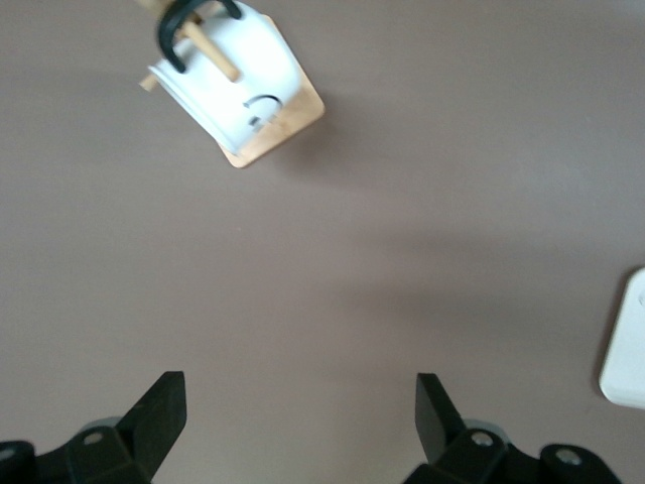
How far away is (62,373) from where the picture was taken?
65.5cm

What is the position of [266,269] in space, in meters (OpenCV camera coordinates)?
(-0.093, 0.037, 0.613)

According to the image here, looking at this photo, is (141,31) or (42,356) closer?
(141,31)

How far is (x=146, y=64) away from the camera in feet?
1.88

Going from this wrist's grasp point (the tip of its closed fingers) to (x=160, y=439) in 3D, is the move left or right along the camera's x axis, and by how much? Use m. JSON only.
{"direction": "left", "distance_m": 0.044}

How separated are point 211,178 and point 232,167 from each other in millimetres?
37

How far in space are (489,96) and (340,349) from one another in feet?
1.45

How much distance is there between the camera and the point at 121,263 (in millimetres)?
622

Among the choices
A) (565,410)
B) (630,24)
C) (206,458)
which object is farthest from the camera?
(206,458)

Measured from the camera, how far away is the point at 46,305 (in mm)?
637

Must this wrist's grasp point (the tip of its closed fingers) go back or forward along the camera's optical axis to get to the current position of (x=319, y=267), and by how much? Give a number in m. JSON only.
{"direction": "forward", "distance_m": 0.445}

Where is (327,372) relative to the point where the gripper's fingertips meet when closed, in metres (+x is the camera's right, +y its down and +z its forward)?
(0.012, 0.143, 0.470)

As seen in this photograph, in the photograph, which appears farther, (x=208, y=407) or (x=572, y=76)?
(x=208, y=407)

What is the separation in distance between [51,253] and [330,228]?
0.45 m

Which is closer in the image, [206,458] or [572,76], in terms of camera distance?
[572,76]

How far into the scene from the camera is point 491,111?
0.56 metres

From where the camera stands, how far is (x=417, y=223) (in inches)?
23.33

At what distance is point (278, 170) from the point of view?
0.59 meters

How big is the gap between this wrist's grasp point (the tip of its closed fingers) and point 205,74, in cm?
23.7

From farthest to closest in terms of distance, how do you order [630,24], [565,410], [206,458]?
1. [206,458]
2. [565,410]
3. [630,24]

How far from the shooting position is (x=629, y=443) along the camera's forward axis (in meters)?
0.63

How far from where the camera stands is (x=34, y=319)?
0.64m

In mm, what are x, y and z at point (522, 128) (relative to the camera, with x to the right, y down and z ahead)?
(287, -171, 565)

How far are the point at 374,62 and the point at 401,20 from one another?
0.220 ft

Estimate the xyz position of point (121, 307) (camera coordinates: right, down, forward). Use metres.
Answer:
(-0.333, 0.099, 0.633)

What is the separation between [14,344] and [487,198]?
2.634ft

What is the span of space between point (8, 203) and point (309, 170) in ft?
1.58
